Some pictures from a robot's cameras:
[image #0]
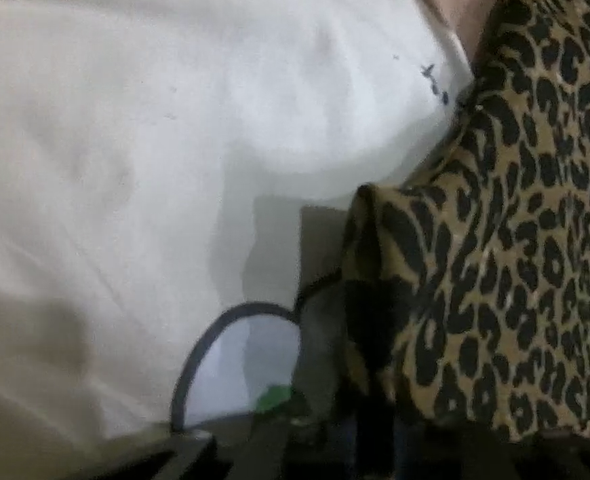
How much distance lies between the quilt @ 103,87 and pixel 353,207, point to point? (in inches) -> 2.9
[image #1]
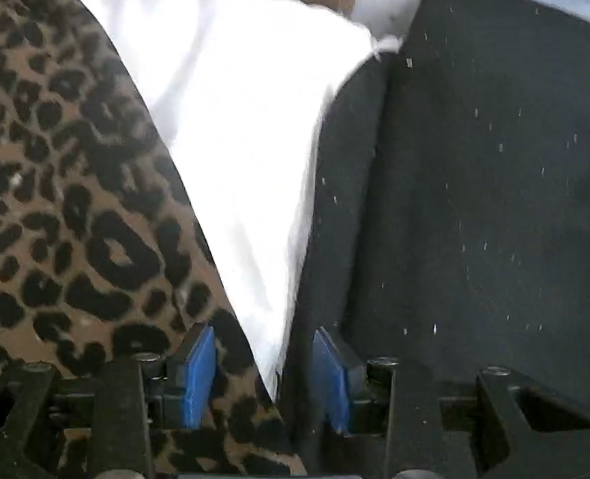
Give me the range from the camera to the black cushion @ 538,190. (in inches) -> 7.6
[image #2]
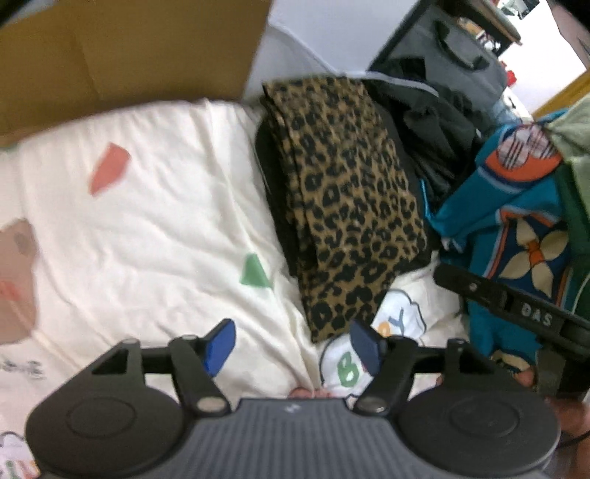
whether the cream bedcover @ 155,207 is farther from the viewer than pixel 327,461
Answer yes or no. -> Yes.
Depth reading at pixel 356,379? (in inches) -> 10.8
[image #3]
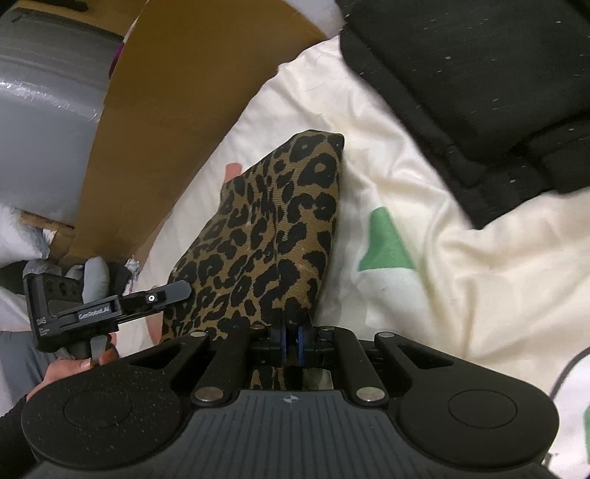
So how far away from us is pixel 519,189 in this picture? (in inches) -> 3.9
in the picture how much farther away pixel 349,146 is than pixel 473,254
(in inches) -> 3.1
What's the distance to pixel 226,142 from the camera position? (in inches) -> 14.6
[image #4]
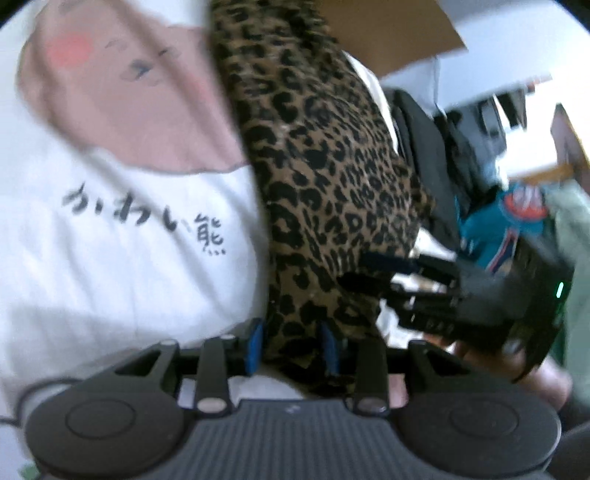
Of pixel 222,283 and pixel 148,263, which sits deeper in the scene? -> pixel 222,283
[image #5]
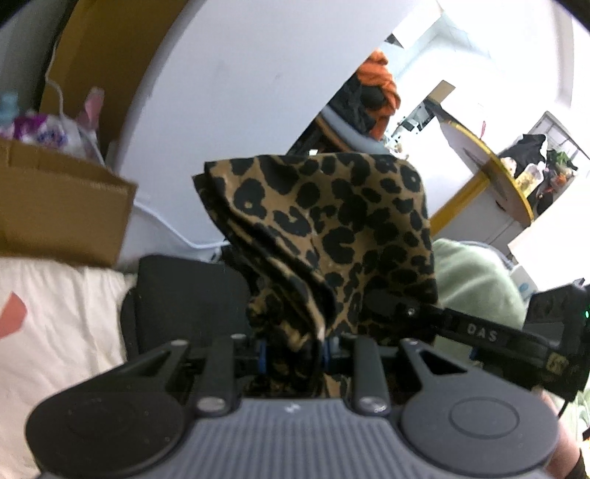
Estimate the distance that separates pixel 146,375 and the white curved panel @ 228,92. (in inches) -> 13.3
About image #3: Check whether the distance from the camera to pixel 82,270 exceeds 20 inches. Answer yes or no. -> Yes.
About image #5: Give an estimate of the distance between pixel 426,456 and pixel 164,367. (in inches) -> 3.0
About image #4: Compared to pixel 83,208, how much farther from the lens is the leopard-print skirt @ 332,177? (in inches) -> 4.7
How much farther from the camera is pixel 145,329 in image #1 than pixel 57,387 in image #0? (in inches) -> 3.3
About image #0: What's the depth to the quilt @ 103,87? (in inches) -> 4.2
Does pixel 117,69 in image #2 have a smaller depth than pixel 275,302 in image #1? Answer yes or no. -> No.
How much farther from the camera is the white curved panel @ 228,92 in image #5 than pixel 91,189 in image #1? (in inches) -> 3.6
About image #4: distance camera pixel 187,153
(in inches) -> 5.9
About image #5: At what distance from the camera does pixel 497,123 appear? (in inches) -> 70.7
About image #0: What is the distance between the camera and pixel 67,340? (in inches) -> 3.9
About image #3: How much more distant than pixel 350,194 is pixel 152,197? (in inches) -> 13.4
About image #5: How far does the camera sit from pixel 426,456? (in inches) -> 1.6
